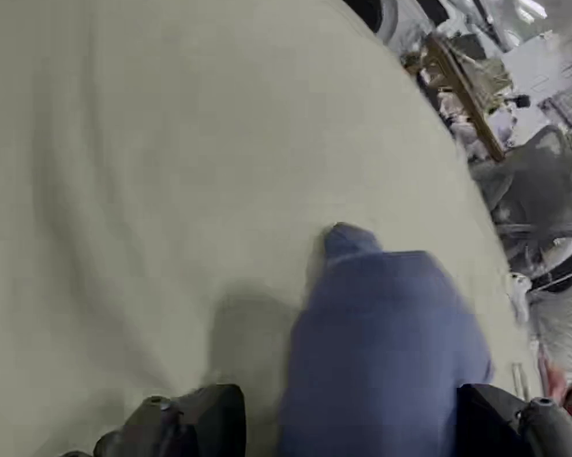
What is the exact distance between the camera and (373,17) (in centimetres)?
111.6

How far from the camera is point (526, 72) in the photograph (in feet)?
15.60

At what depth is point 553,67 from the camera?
4.47m

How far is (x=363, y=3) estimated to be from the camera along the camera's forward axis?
107.2cm

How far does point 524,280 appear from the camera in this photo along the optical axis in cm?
60.6

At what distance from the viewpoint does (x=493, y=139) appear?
4.844ft

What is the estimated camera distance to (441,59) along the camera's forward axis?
119.5 centimetres

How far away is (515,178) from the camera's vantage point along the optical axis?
46.51 inches

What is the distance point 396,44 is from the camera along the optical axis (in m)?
1.18
